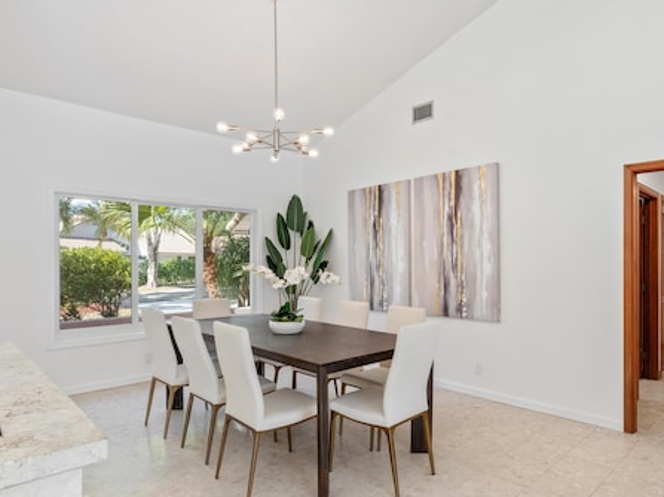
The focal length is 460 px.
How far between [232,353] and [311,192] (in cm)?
391

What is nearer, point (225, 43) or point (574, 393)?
point (574, 393)

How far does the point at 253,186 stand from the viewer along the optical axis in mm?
5896

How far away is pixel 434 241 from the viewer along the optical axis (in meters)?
4.58

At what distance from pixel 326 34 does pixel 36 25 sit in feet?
7.33

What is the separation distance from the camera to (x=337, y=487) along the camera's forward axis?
2606 millimetres

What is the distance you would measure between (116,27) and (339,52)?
1.88m

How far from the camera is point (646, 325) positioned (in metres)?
4.79

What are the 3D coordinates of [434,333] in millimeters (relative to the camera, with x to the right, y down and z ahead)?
(604, 496, 2620)

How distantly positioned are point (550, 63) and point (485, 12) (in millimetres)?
890

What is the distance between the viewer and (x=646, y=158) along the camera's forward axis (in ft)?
10.4

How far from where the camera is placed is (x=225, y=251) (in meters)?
5.80

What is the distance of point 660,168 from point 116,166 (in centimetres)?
487

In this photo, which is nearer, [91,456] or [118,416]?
[91,456]

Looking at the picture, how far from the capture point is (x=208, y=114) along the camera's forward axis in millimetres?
5134

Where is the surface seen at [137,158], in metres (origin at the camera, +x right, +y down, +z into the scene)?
(-2.02, -0.94, 5.02)

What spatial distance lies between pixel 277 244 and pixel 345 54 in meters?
2.60

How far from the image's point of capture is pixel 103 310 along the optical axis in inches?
193

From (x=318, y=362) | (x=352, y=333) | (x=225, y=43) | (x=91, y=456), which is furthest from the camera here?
(x=225, y=43)

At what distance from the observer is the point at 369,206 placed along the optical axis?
532 cm

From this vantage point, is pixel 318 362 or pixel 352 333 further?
pixel 352 333

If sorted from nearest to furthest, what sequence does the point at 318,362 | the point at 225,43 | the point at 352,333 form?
the point at 318,362, the point at 352,333, the point at 225,43

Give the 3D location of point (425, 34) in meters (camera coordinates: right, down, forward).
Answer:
(0.91, -2.04, 4.38)
